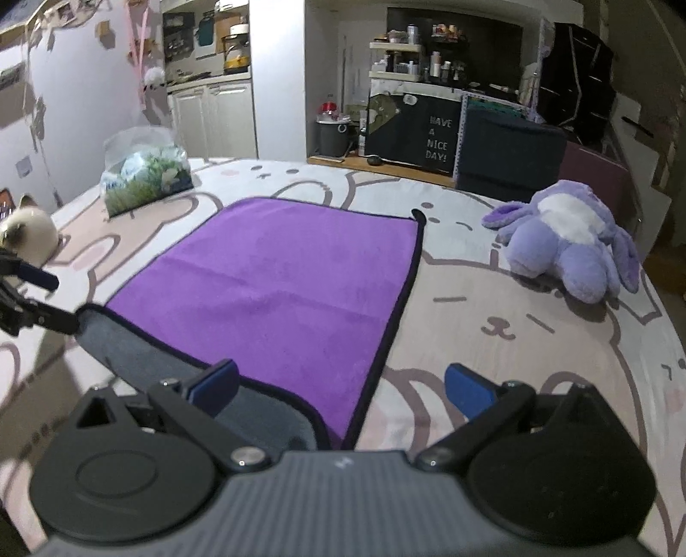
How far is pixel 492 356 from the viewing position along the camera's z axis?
0.256 meters

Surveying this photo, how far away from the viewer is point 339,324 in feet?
0.916

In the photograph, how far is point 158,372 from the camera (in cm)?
21.0

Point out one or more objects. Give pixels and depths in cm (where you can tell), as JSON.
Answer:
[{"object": "purple plush bunny", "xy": [570, 244], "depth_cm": 29.0}, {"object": "cream cat figurine", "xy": [30, 232]}]

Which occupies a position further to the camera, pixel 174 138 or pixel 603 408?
pixel 174 138

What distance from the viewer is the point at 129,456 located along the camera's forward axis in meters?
0.048

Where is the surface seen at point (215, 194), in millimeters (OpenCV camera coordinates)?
(-224, -169, 507)

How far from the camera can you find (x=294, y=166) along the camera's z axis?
23.44 inches

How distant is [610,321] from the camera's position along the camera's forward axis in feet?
0.922

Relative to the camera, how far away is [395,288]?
1.046ft

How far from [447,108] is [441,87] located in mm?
140

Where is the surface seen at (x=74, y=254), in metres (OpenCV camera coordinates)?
(-0.436, -0.059, 0.377)

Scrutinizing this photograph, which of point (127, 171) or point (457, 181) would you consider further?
point (457, 181)

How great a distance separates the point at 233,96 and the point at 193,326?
2445 mm

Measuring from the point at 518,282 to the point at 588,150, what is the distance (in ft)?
5.347

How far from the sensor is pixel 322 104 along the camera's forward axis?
2093 millimetres

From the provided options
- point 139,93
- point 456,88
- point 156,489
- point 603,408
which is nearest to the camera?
point 156,489

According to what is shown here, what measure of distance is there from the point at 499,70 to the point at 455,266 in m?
2.176
